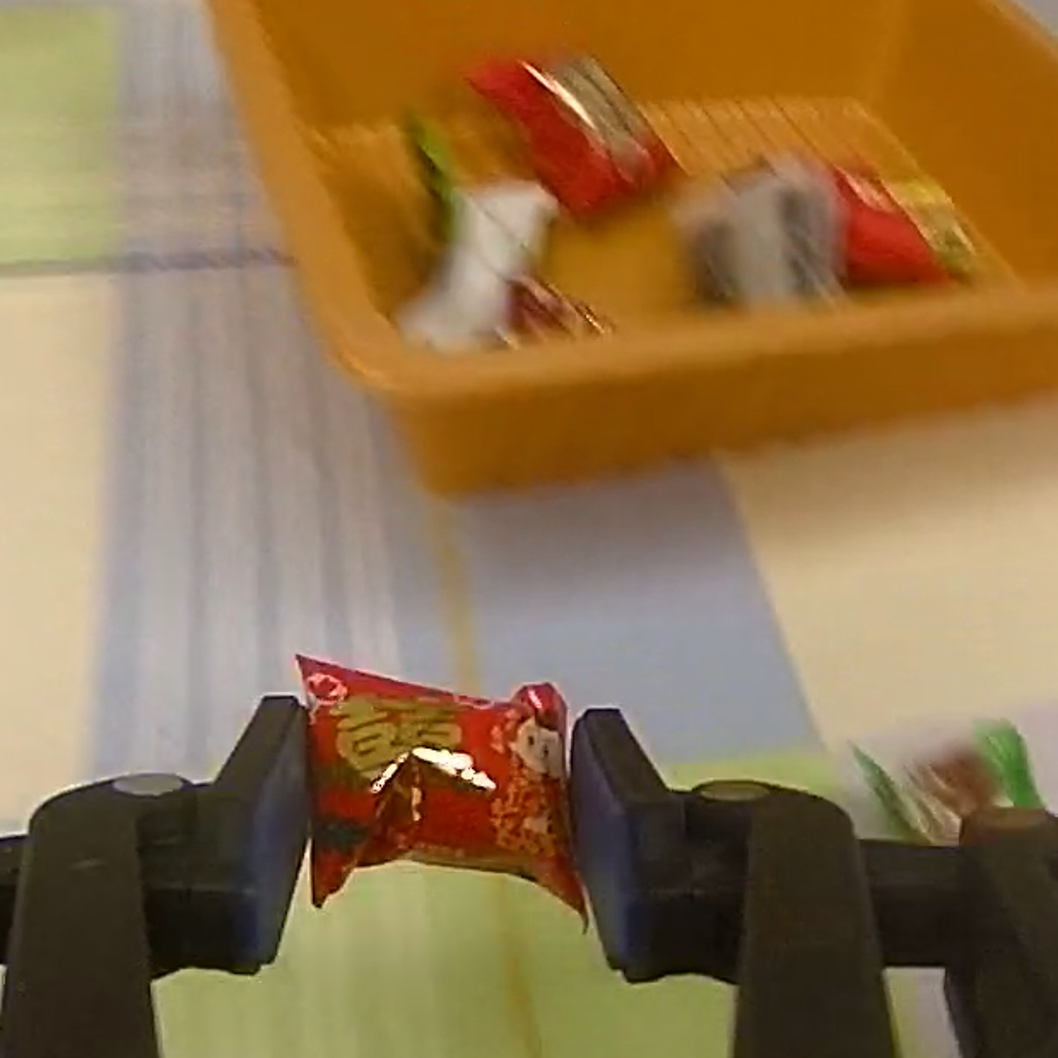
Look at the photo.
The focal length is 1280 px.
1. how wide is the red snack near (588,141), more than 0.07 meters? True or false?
False
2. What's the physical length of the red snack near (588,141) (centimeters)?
About 5.0 centimeters
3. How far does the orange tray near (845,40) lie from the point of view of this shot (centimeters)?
About 43.6 centimeters
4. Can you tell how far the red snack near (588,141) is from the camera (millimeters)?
About 363 millimeters
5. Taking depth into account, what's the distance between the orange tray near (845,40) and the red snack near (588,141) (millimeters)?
About 139 millimeters
